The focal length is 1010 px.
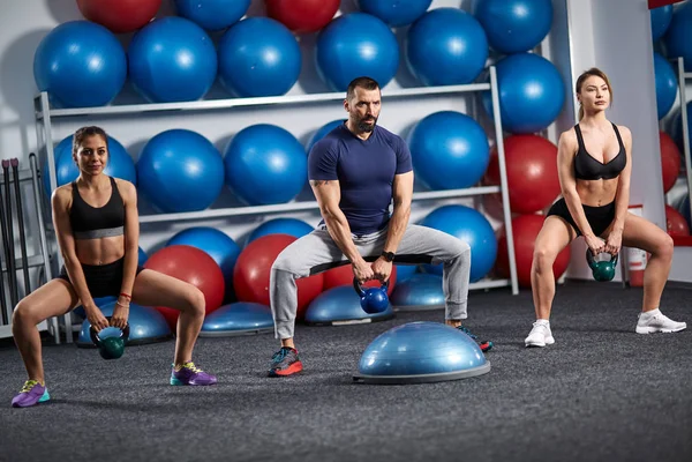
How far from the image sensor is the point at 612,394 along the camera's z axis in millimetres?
3594

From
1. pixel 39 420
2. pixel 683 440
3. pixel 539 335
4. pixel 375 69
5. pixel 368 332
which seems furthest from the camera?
pixel 375 69

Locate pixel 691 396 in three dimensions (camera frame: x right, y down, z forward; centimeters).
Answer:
(118, 57, 346)

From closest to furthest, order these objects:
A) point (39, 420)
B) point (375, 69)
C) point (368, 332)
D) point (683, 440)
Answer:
point (683, 440) < point (39, 420) < point (368, 332) < point (375, 69)

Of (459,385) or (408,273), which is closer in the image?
(459,385)

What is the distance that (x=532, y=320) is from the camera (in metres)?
6.02

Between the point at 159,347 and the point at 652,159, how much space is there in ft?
12.6

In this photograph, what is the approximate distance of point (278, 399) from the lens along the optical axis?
13.2 feet

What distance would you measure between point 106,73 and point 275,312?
273cm

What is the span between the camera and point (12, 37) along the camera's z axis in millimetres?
7152

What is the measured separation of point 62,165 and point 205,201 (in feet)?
3.21

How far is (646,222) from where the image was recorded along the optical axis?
514cm

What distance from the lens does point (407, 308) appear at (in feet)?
22.9

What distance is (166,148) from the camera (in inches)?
268

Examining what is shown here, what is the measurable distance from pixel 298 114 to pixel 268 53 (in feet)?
2.78

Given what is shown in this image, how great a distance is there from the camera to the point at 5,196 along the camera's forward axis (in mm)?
6816

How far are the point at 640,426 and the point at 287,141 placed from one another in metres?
4.35

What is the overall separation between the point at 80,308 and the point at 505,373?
12.0 ft

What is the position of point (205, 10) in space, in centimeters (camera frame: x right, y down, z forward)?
(-97, -152, 702)

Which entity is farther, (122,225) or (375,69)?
(375,69)

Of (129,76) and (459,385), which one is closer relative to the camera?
(459,385)

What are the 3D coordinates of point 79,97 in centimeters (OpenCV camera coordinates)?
(-177, -88, 672)

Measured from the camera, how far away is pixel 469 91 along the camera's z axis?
8078 mm
